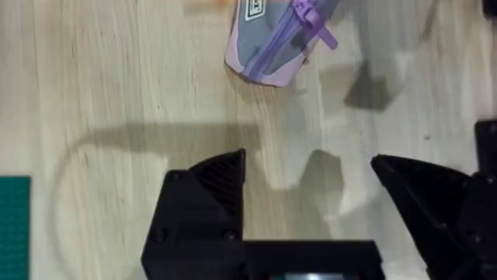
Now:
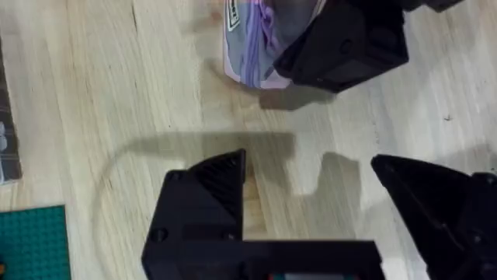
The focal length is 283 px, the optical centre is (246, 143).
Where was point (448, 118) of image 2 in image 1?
[427, 136]
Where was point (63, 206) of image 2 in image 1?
[28, 178]
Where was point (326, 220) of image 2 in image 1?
[305, 221]
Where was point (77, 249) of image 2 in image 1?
[39, 225]
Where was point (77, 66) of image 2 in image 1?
[64, 26]
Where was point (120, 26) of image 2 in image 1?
out of view
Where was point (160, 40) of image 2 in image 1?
[160, 15]
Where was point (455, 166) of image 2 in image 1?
hidden
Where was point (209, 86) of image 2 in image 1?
[205, 71]
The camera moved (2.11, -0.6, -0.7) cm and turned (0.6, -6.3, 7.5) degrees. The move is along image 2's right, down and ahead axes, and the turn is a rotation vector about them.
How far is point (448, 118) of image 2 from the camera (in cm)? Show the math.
Same point in image 1: (427, 136)
Lens distortion: small
Corrected for the turn = (427, 136) rotated by (-0.6, 6.3, -7.5) degrees = (472, 111)
Disparity in x = 472 - 448 = 24 px
Pixels from centre = 472 - 246 = 226 px
Depth = (focal length * move right - pixels from centre * move ahead) / disparity = (283 * 2.11 - 226 * (-0.7)) / 24 = (597.13 - (-158.2)) / 24 = 755.33 / 24 = 31.5 cm
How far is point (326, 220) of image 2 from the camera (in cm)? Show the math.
Same point in image 1: (305, 221)
Lens distortion: small
Corrected for the turn = (305, 221) rotated by (-0.6, 6.3, -7.5) degrees = (349, 216)
Disparity in x = 349 - 326 = 23 px
Pixels from centre = 349 - 246 = 103 px
Depth = (focal length * move right - pixels from centre * move ahead) / disparity = (283 * 2.11 - 103 * (-0.7)) / 23 = (597.13 - (-72.1)) / 23 = 669.23 / 23 = 29.1 cm
